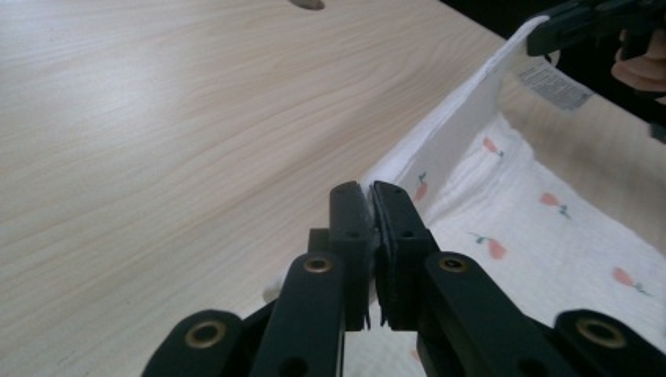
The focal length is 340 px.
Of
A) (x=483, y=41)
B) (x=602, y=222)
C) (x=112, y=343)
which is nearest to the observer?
(x=112, y=343)

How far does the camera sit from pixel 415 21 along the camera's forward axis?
469mm

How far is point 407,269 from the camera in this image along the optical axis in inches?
3.05

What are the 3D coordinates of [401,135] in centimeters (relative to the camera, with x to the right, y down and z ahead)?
(5.9, -4.6, 29.5)

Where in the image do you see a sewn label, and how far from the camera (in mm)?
(553,85), 288 mm

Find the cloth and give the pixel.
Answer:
(462, 134)

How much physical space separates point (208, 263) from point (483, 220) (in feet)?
0.64

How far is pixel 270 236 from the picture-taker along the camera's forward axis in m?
0.20

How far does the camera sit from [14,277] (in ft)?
0.51

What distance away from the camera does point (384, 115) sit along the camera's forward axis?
1.011ft

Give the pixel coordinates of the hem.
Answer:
(368,206)

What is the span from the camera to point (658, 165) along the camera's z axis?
1.264ft

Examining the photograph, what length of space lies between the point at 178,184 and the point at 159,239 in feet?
0.13

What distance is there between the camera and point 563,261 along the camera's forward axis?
25.0 centimetres

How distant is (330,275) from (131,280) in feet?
0.46

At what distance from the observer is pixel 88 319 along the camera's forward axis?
151mm

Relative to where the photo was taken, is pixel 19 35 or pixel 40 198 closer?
pixel 40 198

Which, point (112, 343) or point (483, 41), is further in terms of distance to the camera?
point (483, 41)

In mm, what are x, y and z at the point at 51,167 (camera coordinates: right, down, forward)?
(-160, -12, 192)

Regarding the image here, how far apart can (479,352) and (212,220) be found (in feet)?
0.57
